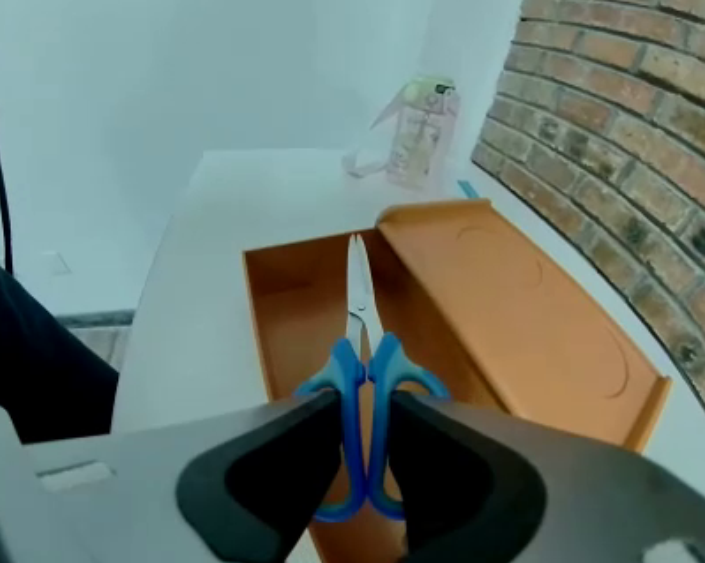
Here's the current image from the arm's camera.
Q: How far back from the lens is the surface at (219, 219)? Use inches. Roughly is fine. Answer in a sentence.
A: The z-distance from the camera to the surface at (219, 219) is 12in.
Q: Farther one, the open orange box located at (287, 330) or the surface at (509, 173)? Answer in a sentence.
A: Out of the open orange box located at (287, 330) and the surface at (509, 173), the one further from the camera is the surface at (509, 173).
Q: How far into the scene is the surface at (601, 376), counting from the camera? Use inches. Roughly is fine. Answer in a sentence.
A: From the viewpoint of this photo, the surface at (601, 376) is 5in away.
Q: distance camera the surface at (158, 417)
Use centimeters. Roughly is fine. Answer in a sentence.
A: From the viewpoint of this photo, the surface at (158, 417) is 16cm away.
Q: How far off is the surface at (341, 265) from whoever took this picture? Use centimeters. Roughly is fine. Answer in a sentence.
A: The surface at (341, 265) sits 24cm from the camera.
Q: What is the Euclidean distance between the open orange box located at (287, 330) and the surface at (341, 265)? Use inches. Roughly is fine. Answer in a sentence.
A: The straight-line distance between the open orange box located at (287, 330) and the surface at (341, 265) is 3in.
